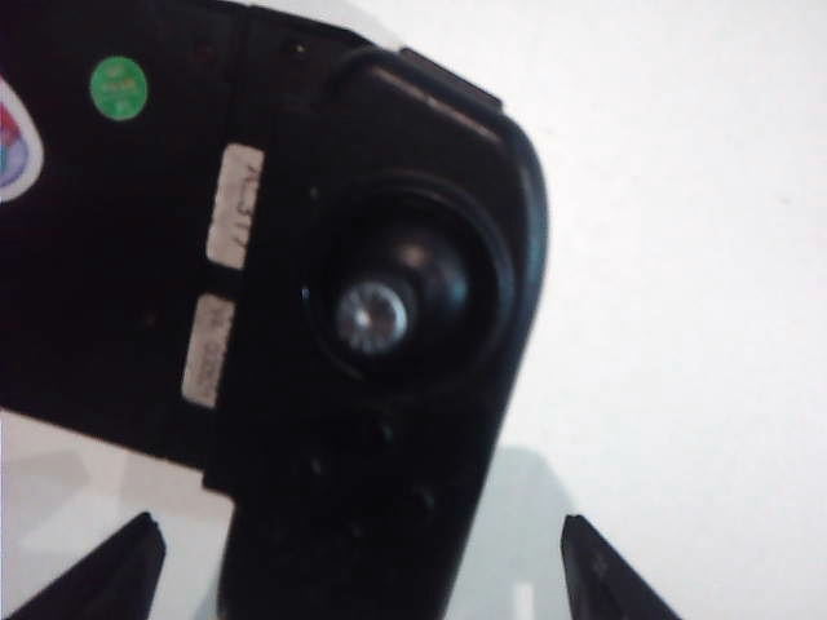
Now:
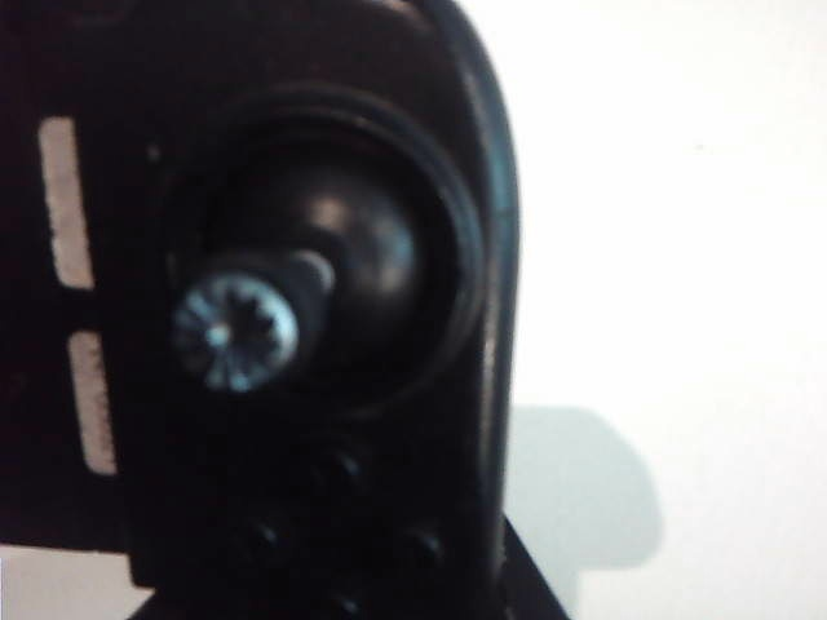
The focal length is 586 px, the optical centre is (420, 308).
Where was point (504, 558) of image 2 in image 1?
on the gripper
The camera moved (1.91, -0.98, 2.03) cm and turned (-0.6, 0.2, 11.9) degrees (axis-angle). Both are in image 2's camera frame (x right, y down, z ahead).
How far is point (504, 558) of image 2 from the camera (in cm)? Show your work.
In image 1: it moves with the camera, so can't triangulate
Depth by eye ≈ 8.4 cm
